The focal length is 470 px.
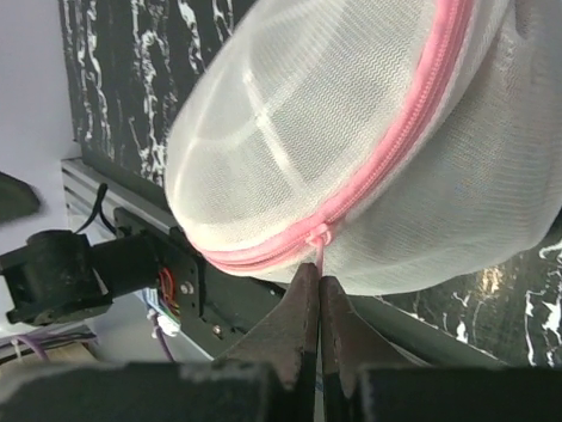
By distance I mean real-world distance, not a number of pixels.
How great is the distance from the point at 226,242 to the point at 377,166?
0.060 m

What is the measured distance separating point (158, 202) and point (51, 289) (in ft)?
0.485

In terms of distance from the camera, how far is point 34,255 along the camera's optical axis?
460 millimetres

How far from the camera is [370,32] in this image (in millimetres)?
124

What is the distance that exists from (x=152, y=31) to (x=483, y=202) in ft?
1.377

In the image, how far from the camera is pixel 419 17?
4.61 inches

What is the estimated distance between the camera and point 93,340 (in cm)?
83.5

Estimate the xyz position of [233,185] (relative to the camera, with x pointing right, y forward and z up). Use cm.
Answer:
(-1.5, 15.4, 0.8)

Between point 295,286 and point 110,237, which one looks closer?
point 295,286

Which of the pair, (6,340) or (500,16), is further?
(6,340)

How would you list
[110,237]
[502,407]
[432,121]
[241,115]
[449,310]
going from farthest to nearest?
[110,237]
[449,310]
[241,115]
[432,121]
[502,407]

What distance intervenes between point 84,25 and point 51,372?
64.7 cm

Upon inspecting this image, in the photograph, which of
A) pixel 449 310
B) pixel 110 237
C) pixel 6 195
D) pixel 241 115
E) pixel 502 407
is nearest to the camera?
pixel 502 407

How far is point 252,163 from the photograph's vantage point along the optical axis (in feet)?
0.484

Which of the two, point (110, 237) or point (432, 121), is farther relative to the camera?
point (110, 237)

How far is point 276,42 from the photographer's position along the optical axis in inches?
5.64

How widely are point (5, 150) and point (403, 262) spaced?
28.29 inches

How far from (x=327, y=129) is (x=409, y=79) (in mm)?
26

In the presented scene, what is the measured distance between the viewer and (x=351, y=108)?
0.413 feet

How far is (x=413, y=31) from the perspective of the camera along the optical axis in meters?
0.118

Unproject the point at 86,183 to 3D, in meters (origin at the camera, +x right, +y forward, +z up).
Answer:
(-0.278, 0.701, 0.039)

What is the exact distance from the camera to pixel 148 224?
1.838 ft

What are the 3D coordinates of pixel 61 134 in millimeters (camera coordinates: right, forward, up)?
(-334, 749, 117)
